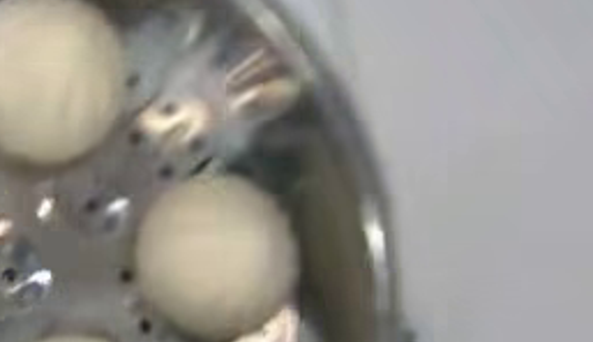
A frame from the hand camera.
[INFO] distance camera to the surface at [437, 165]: 59.3cm
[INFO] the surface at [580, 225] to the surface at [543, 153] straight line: 5.3cm
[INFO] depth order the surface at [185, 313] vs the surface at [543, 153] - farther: The surface at [543, 153]
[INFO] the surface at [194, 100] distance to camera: 36.0cm
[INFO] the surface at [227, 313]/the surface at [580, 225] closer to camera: The surface at [227, 313]
